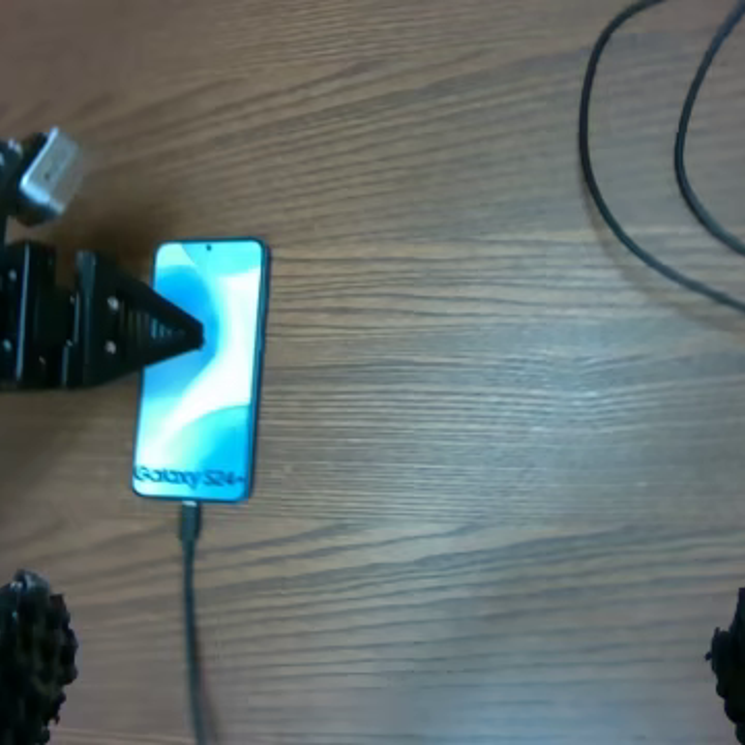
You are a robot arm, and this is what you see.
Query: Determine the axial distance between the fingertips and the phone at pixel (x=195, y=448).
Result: 273 mm
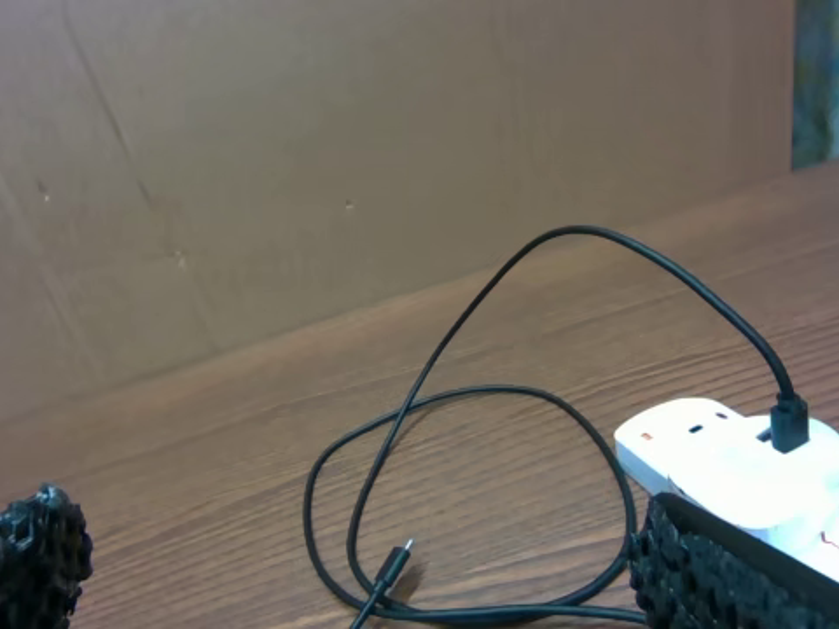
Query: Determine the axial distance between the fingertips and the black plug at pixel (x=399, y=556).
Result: 149 mm
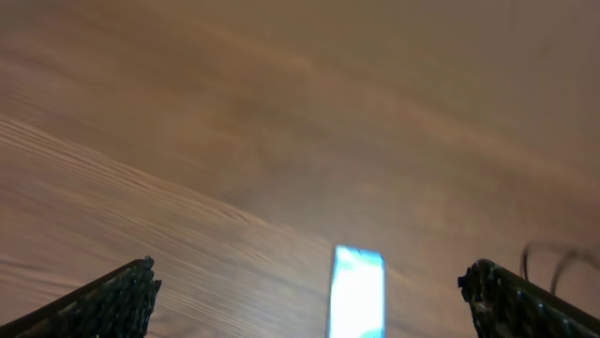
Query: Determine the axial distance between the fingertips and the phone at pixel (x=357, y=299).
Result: 234 mm
